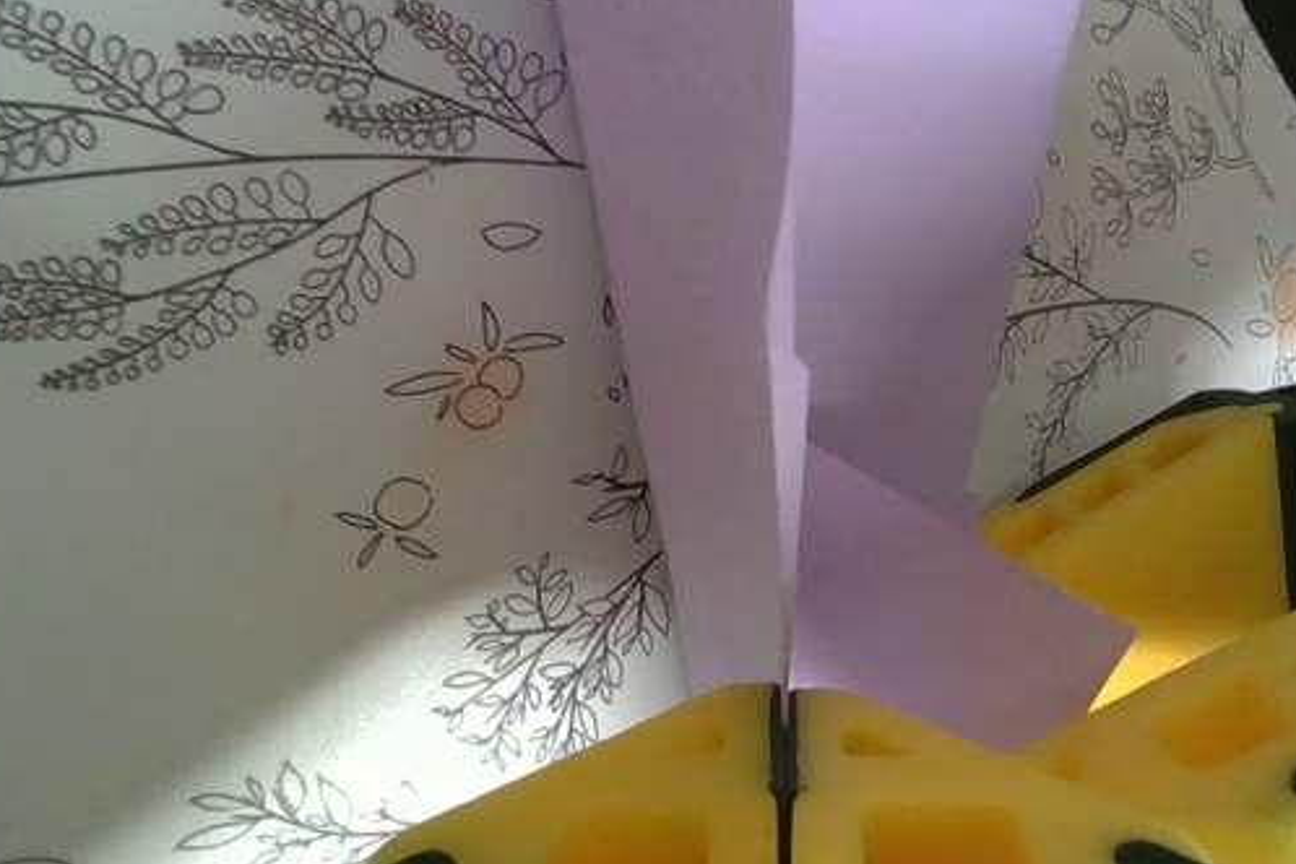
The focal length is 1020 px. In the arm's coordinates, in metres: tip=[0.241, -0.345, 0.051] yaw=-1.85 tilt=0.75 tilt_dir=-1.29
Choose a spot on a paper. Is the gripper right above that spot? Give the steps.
Paper: pixel (886, 118)
Going straight down, the gripper lands at: (598, 636)
Offset right in the picture ≈ 0.042 m
Offset up in the picture ≈ 0.063 m
Picture right, in the arm's axes = (cos(yaw), sin(yaw)) = (cos(-1.85), sin(-1.85)) = (-0.276, -0.961)
Picture up, in the arm's axes = (-sin(yaw), cos(yaw)) = (0.961, -0.276)
Move = offset right × picture right + offset up × picture up = 0.042 × (-0.276, -0.961) + 0.063 × (0.961, -0.276) = (0.049, -0.058) m
New position = tip + move = (0.241, -0.345) + (0.049, -0.058) = (0.290, -0.403) m
Length of the move = √(0.049² + (-0.058)²) = 0.076 m
Lined up (within 0.02 m)? 0.076 ≥ 0.02, so no
